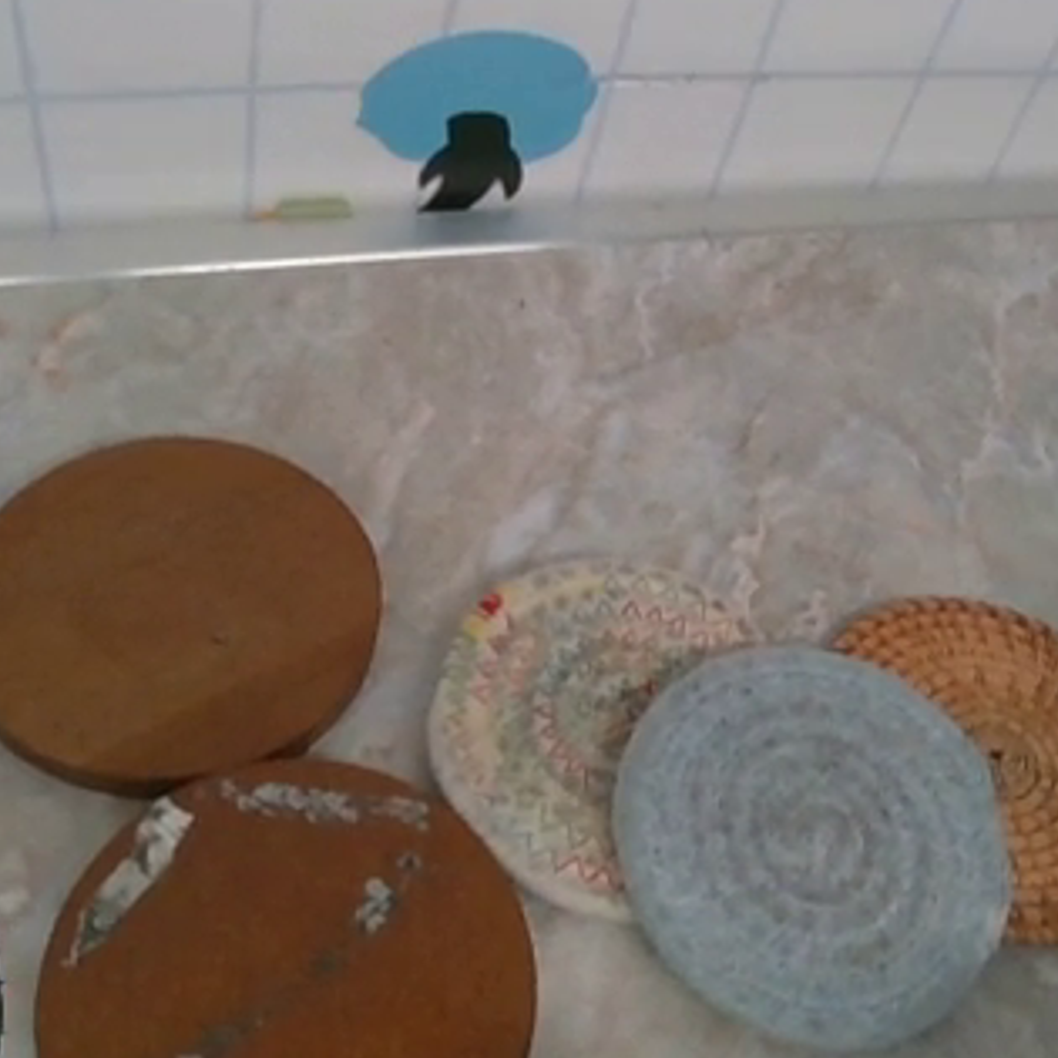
- Depth comparison between the patterned coaster at [804, 814] and the round wooden coaster at [283, 1005]: which is farther?
[A] the patterned coaster [B] the round wooden coaster
- A
- Determine the physical width of the patterned coaster at [804, 814].
[A] 10.3 centimeters [B] 4.9 centimeters [C] 7.1 centimeters
- A
